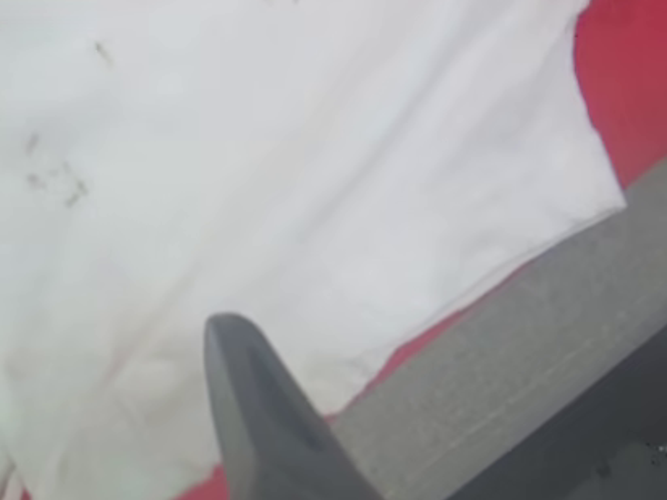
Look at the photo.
[request] Report the depth value at the spot at pixel (144, 13).
1: 26.7 cm 2: 13.6 cm
[reply] 2
[request] I'd like the distance from the camera to the white sleeve near (162, 148).
1: 6.7 cm 2: 19.6 cm 3: 13.7 cm 4: 9.6 cm
[reply] 3
[request] From where this photo was taken, how far away is the spot at pixel (428, 65)?
1: 16.5 cm 2: 10.4 cm
[reply] 1
[request] Compute the depth of the spot at pixel (60, 460) in camera coordinates.
1: 25.4 cm 2: 18.1 cm 3: 12.8 cm 4: 9.1 cm
[reply] 3
